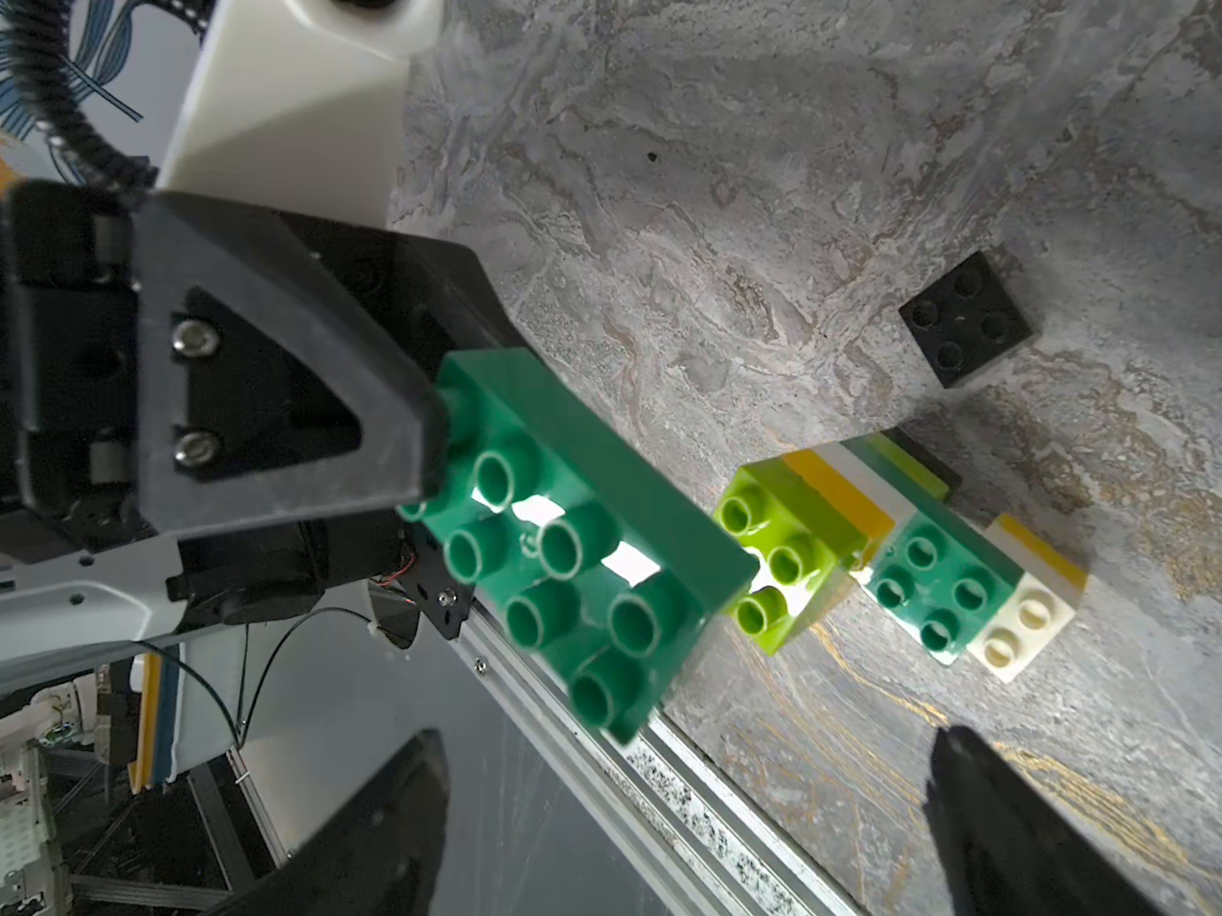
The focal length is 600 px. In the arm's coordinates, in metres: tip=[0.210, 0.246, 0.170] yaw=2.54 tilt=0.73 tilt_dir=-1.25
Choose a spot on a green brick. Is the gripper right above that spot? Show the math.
Green brick: pixel (945, 579)
Going straight down, the gripper lands at: (902, 592)
Error right in the image ≈ 0.012 m
Error up in the image ≈ 0.006 m
Image right, in the arm's axes = (cos(yaw), sin(yaw)) = (cos(2.54), sin(2.54)) = (-0.824, 0.566)
Image up, in the arm's axes = (-sin(yaw), cos(yaw)) = (-0.566, -0.824)
Move = error right * image right + error up * image up = 0.012 * (-0.824, 0.566) + 0.006 * (-0.566, -0.824) = (-0.013, 0.002) m
Target = tip + move = (0.210, 0.246) + (-0.013, 0.002) = (0.197, 0.248) m
Distance to move = sqrt((-0.013)^2 + 0.002^2) = 0.013 m
Lined up (within 0.02 m)? 0.013 < 0.02, so yes
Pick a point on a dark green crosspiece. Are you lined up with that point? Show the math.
Dark green crosspiece: pixel (602, 567)
Going straight down, the gripper lands at: (902, 592)
Error right in the image ≈ -0.013 m
Error up in the image ≈ 0.030 m
Image right, in the arm's axes = (cos(yaw), sin(yaw)) = (cos(2.54), sin(2.54)) = (-0.824, 0.566)
Image up, in the arm's axes = (-sin(yaw), cos(yaw)) = (-0.566, -0.824)
Move = error right * image right + error up * image up = -0.013 * (-0.824, 0.566) + 0.030 * (-0.566, -0.824) = (-0.006, -0.032) m
Target = tip + move = (0.210, 0.246) + (-0.006, -0.032) = (0.204, 0.214) m
Distance to move = sqrt((-0.006)^2 + (-0.032)^2) = 0.033 m
Lined up (within 0.02 m)? 0.033 >= 0.02, so no
